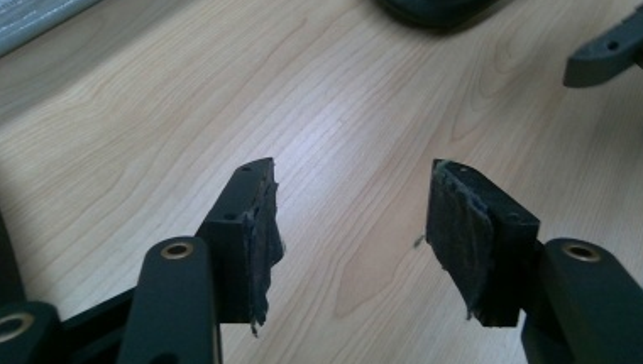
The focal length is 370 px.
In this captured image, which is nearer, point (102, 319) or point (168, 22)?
point (102, 319)

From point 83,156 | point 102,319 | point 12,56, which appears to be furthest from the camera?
point 12,56

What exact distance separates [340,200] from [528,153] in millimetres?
128

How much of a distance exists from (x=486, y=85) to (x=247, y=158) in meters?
0.171

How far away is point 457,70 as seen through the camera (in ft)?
0.837

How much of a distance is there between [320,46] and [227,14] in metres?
0.067

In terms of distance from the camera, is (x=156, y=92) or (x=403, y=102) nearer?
(x=156, y=92)

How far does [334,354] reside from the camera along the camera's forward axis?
0.538 feet

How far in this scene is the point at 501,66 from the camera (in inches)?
10.37

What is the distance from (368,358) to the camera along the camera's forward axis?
6.51 inches

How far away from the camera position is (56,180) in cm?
18.0

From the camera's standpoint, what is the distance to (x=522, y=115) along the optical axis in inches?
9.66

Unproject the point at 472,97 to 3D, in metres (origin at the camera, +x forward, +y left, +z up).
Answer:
(0.246, -0.101, 0.057)

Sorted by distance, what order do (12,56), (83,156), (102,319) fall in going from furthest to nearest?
(12,56)
(83,156)
(102,319)

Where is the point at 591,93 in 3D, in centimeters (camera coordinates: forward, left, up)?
(26.5, -19.4, 6.3)

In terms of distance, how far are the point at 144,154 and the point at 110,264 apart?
59mm

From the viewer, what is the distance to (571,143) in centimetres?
24.1

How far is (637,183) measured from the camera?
23.4cm

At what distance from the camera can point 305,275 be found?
178 millimetres

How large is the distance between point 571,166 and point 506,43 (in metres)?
0.106

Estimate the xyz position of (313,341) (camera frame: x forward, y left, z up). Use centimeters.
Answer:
(16.5, 0.4, -7.2)

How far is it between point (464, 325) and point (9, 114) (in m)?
0.259
